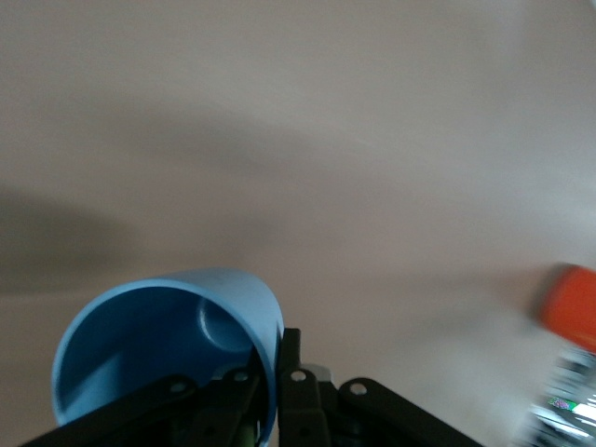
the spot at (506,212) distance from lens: 61cm
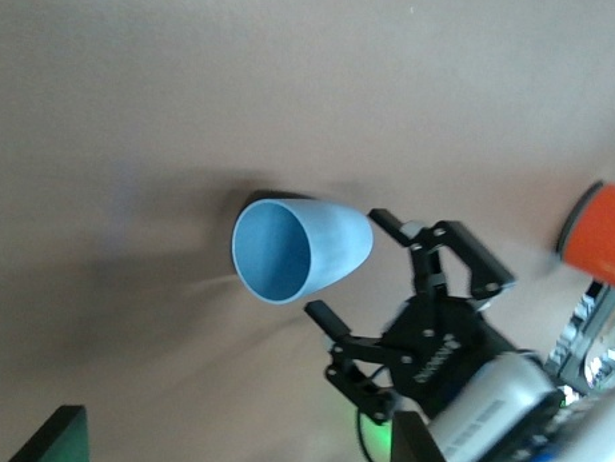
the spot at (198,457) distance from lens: 51cm
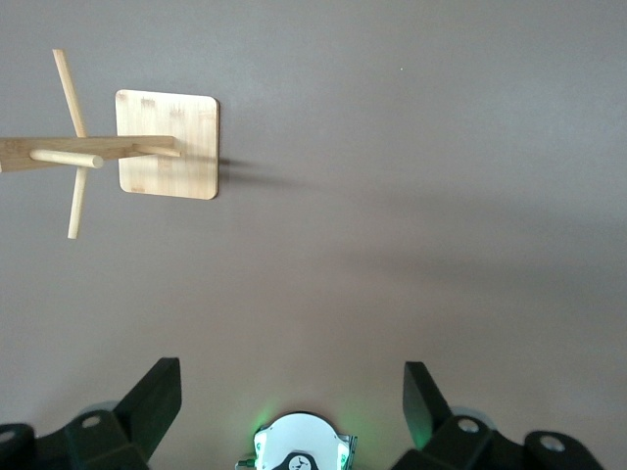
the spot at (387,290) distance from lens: 66cm
